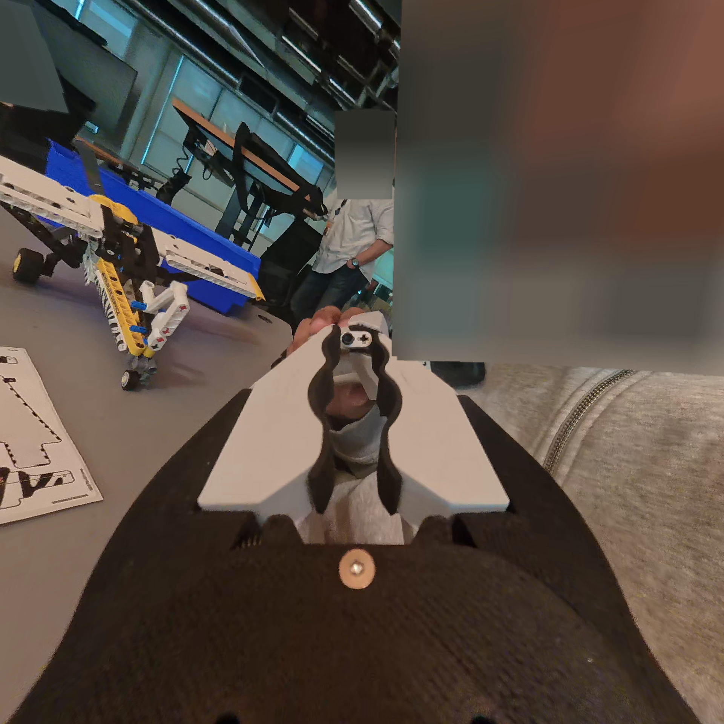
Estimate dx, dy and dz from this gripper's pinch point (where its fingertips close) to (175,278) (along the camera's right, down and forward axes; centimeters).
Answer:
(-19.6, -7.3, 16.6)

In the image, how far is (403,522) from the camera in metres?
0.203

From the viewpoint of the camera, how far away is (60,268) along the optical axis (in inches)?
13.48

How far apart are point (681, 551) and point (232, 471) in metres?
0.166

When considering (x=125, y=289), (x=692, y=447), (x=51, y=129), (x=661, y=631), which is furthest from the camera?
(x=51, y=129)

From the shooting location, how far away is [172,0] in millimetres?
3787

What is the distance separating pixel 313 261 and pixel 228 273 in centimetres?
211.1

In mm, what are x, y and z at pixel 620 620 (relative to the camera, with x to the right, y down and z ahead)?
(41, 41, 48)

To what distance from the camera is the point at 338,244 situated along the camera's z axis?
205.3 centimetres

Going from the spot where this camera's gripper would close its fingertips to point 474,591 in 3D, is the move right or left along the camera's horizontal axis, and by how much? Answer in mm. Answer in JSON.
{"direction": "right", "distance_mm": 18}

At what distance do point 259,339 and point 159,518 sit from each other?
0.475 metres

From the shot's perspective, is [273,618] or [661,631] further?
[661,631]

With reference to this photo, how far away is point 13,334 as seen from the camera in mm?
216

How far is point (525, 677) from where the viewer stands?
4.0cm

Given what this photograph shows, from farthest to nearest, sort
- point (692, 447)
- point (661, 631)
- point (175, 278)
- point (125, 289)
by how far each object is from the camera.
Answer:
point (175, 278) → point (125, 289) → point (692, 447) → point (661, 631)

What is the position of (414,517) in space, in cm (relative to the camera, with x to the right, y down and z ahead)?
(1.3, 3.7, 7.3)

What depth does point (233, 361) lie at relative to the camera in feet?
1.234

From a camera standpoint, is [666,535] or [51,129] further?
[51,129]

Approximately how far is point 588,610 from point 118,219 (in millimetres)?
379

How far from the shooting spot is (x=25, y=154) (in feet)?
5.585

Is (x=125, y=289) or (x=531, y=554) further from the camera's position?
(x=125, y=289)

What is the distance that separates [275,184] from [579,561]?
1887 millimetres

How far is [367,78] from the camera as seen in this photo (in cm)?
353.1

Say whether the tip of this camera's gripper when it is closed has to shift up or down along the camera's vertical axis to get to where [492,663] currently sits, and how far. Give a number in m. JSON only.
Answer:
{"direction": "down", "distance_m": 0.055}

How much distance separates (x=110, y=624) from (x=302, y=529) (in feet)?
0.550

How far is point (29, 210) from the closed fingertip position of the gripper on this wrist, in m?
0.259

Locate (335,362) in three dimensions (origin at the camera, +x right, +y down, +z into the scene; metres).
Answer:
(-0.011, 0.000, 0.123)
